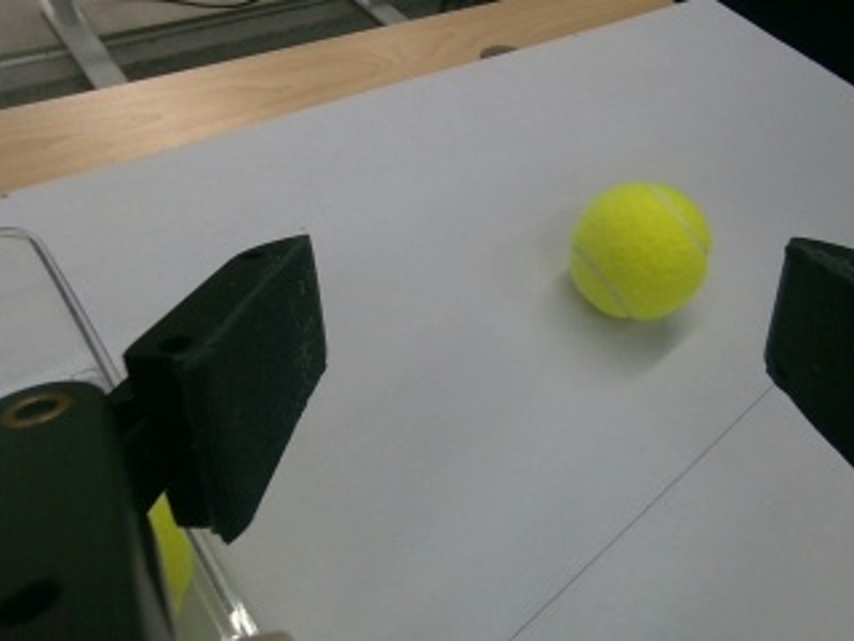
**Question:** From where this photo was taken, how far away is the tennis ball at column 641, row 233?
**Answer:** Estimated at 25.4 centimeters.

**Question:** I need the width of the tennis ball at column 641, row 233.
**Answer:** I'd estimate 6.2 centimeters.

